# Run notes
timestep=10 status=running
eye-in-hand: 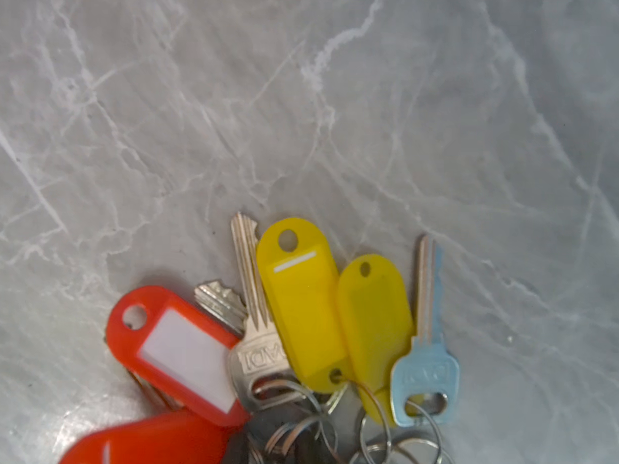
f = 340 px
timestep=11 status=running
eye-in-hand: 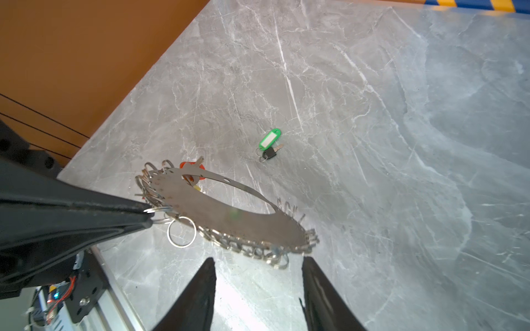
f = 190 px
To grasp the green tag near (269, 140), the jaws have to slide right.
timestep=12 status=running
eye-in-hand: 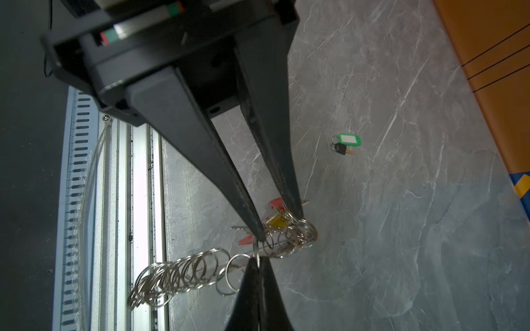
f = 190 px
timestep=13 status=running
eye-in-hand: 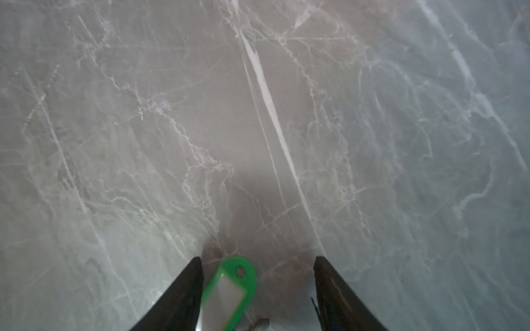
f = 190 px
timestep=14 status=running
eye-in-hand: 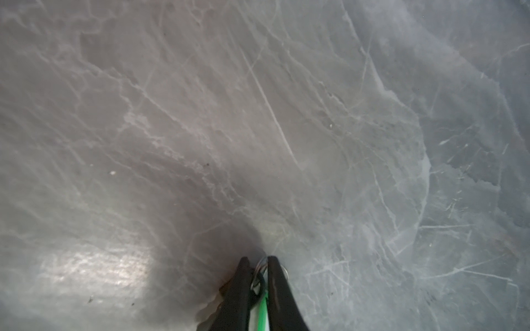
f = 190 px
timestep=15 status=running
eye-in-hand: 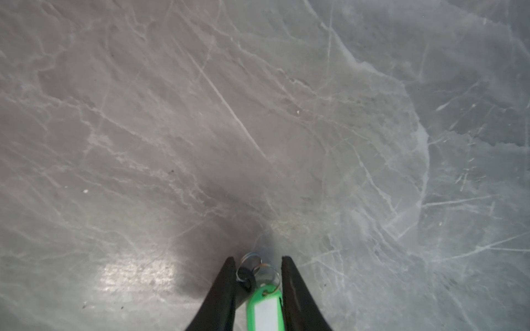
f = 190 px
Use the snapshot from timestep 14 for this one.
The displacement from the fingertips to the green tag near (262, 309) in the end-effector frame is 0.00m to the right, 0.03m down and 0.00m back.
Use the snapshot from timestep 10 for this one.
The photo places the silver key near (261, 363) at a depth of 0.10m.
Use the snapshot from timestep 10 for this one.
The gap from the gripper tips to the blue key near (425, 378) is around 0.05m.
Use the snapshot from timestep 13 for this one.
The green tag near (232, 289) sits 0.02m from the gripper's fingertips.
